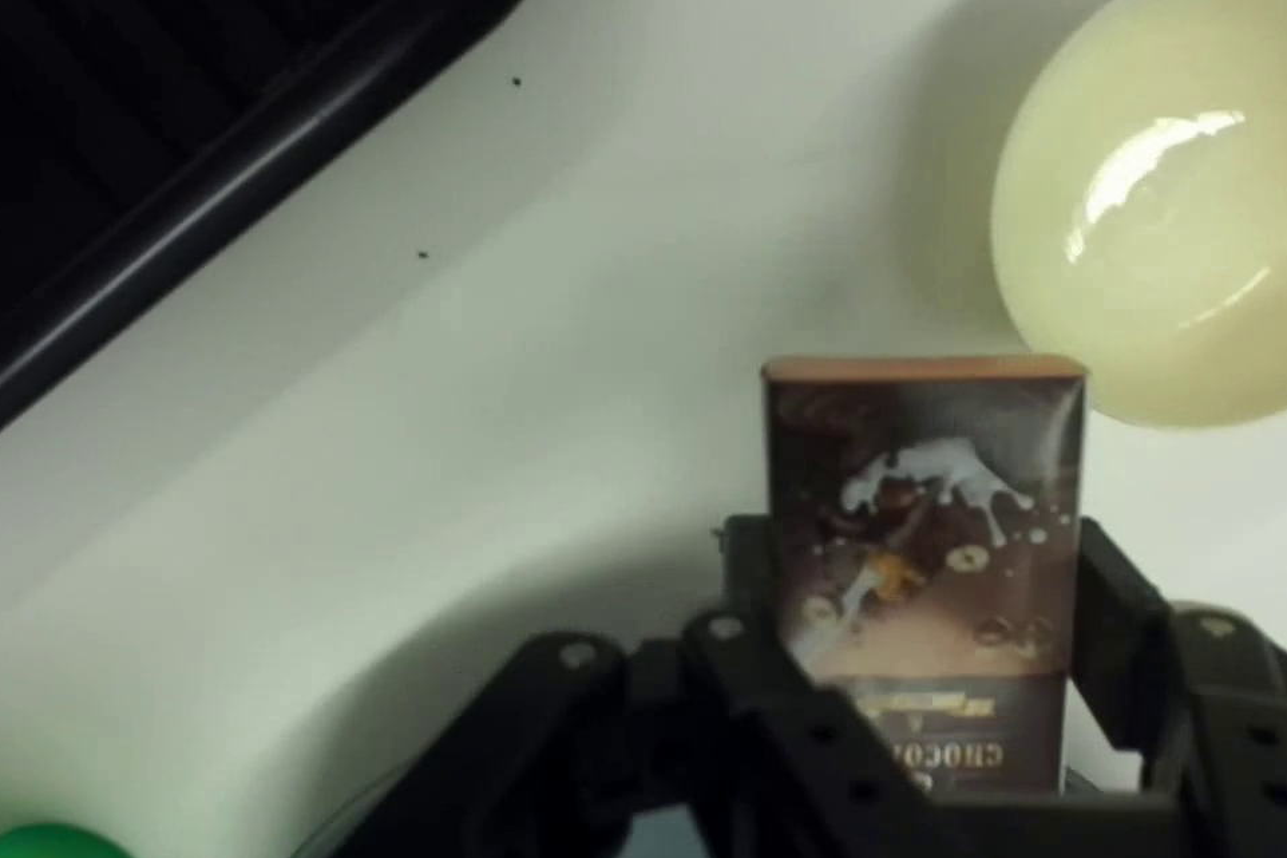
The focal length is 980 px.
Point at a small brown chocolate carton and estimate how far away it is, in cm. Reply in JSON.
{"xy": [931, 542], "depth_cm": 14.7}
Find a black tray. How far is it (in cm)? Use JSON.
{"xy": [169, 206], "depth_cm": 17.8}
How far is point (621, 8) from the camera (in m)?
0.191
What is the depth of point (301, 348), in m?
0.213
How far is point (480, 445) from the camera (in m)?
0.219
